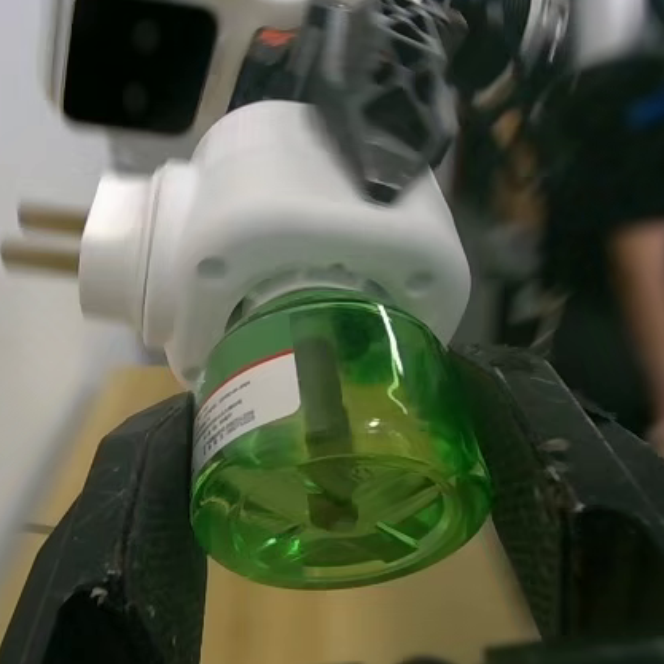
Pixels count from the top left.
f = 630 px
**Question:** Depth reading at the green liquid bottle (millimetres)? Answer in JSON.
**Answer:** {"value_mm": 79}

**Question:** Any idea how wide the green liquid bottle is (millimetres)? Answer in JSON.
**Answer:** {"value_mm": 38}

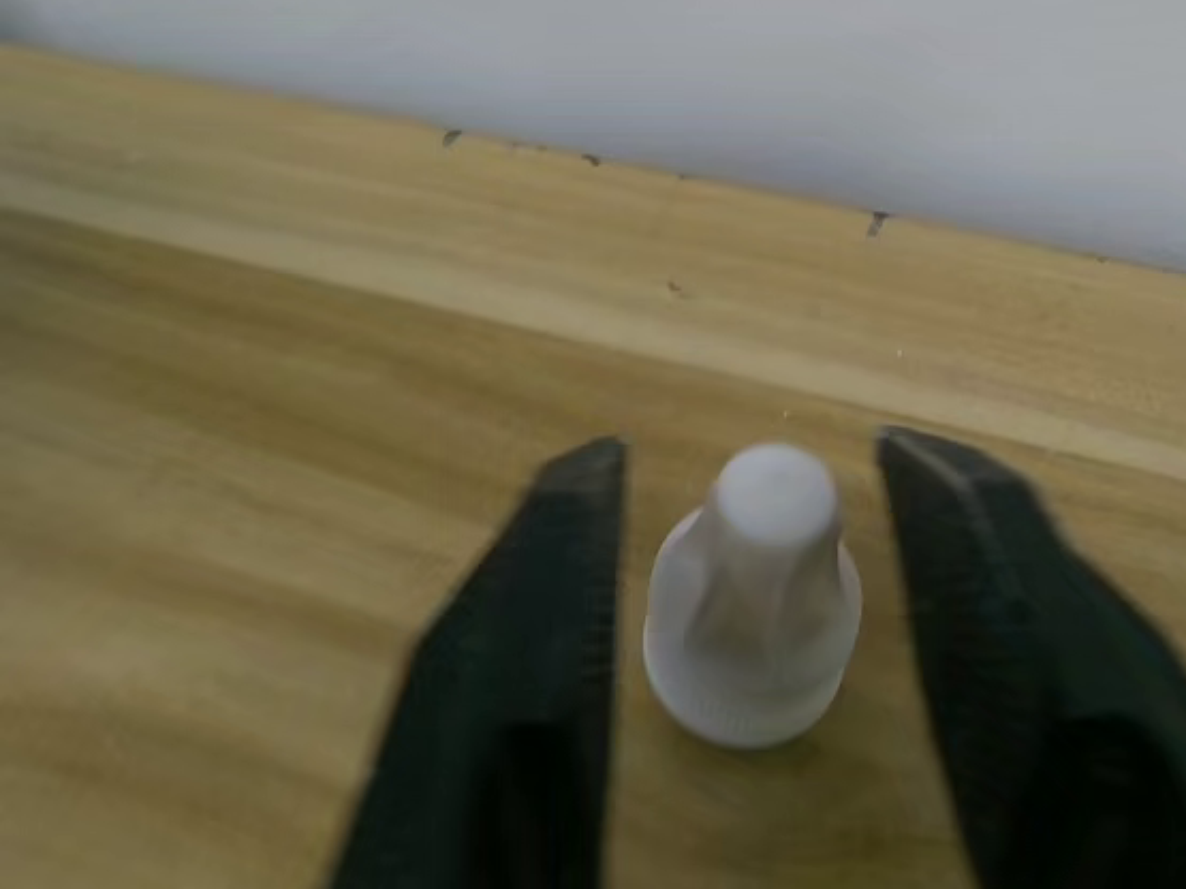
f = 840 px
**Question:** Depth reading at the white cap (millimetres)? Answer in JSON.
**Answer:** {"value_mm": 92}

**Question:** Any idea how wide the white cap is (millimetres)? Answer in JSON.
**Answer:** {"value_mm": 25}

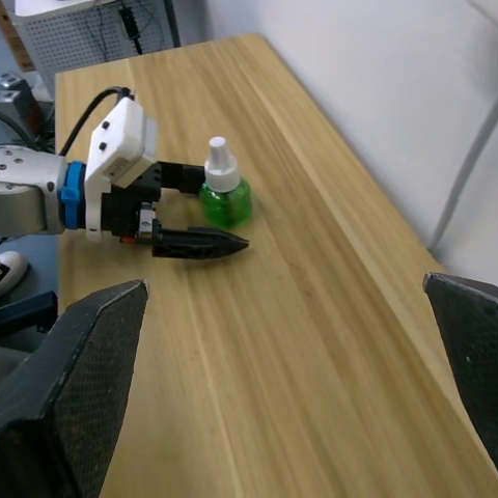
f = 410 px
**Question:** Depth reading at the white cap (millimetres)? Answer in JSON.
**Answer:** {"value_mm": 330}

